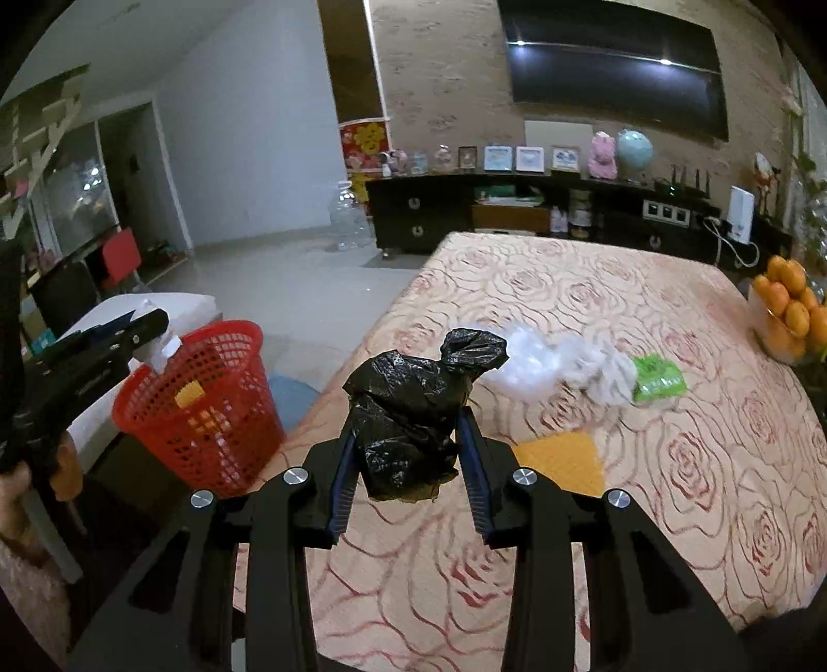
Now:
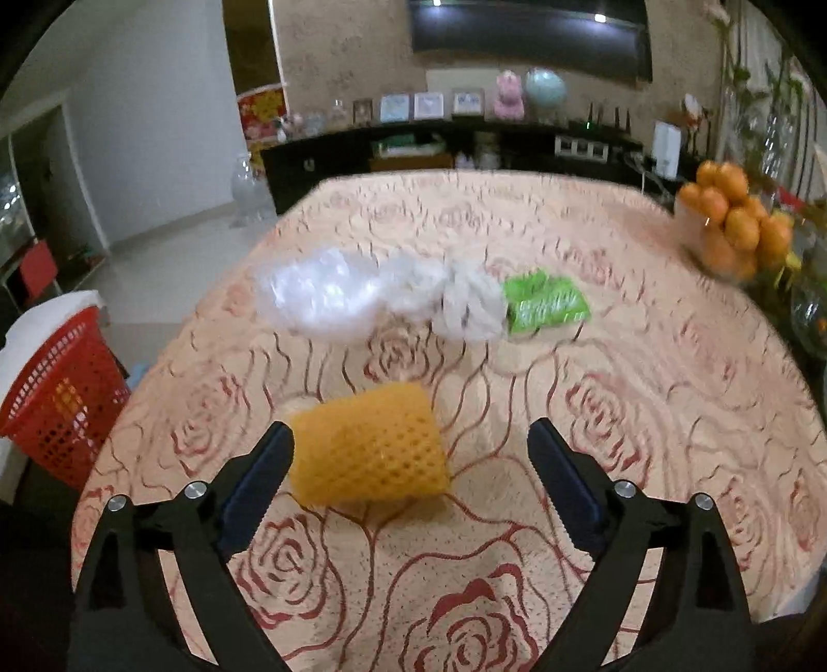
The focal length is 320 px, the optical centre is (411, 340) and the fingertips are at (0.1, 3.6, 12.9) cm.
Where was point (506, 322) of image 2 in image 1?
[632, 392]
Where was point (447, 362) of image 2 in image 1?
[596, 418]
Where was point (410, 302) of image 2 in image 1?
[578, 374]
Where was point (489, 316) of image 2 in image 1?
[627, 388]
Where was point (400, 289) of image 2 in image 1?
[571, 363]
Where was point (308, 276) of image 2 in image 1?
[513, 347]
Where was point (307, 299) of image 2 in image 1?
[512, 365]
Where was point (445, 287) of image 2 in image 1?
[603, 366]
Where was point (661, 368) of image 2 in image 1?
[727, 431]
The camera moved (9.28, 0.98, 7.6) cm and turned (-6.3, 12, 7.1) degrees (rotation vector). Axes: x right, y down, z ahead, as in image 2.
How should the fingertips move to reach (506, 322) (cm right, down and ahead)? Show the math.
Same point in image 1: (632, 392)
Lens distortion: too large to triangulate
Estimated depth ≈ 22.5 cm
Right of the camera ≈ 6.9 cm
Down from the camera ≈ -1.3 cm
Offset = (right, down, depth) − fingertips = (6.9, -1.3, 22.5) − (0.1, 3.6, 12.9) = (6.8, -4.9, 9.6) cm
Would closing now pinch that exact spot? no
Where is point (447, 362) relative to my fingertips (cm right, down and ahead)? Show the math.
Same point in image 1: (596, 418)
Lens distortion: too large to triangulate
Estimated depth ≈ 20.3 cm
Right of the camera = (x − centre x) × depth ÷ focal length = (447 − 411) × 20.3 ÷ 320 = 2.3 cm
Down from the camera = (y − centre y) × depth ÷ focal length = (362 − 340) × 20.3 ÷ 320 = 1.4 cm
Offset = (right, down, depth) − fingertips = (2.3, 1.4, 20.3) − (0.1, 3.6, 12.9) = (2.2, -2.2, 7.4) cm
Would closing now pinch that exact spot? no
